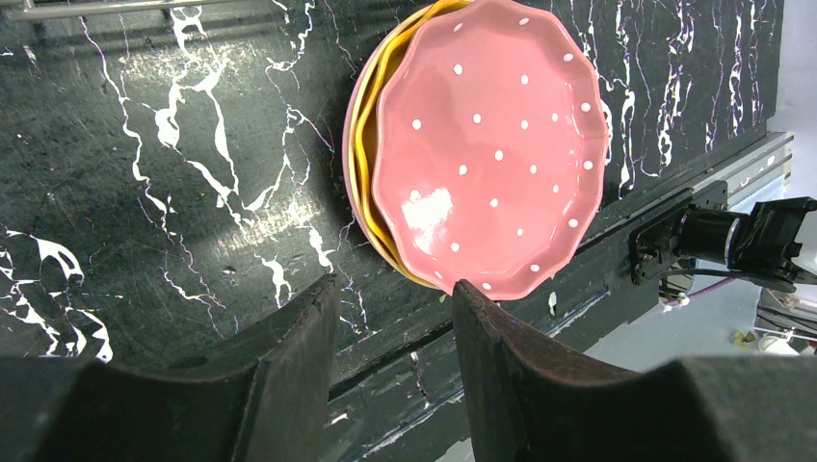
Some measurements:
The gripper tips — how far from the pink dotted scalloped plate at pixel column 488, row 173?
(1) 7.6cm
(2) 3.6cm
(3) 16.2cm
(4) 1.7cm
Answer: 3
